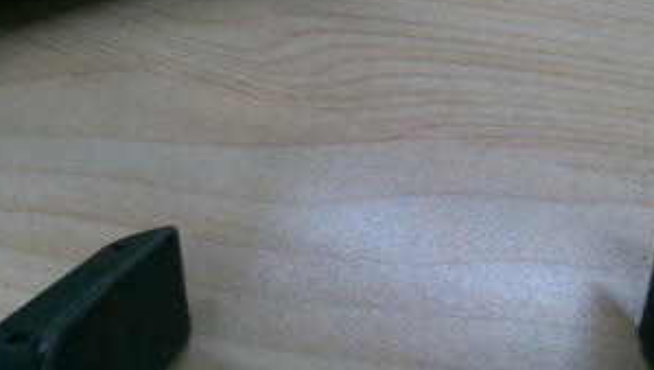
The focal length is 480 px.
Can you tell how far the point at (609, 130) is from the camera?
0.114 m
What's the range from the camera to the point at (237, 309)?
0.100 m
Estimate the camera's range to the point at (180, 180).
0.117 m
Is it the point at (200, 58) or the point at (66, 241) that's farther from the camera?
the point at (200, 58)
How far into the scene is the point at (84, 145), counting from the camera?
0.124 m
Quick sanity check: the point at (322, 60) more than 0.33 m out from the camera?
no
What's the straight distance from the point at (180, 180) over to the point at (237, 309)?
0.036 m
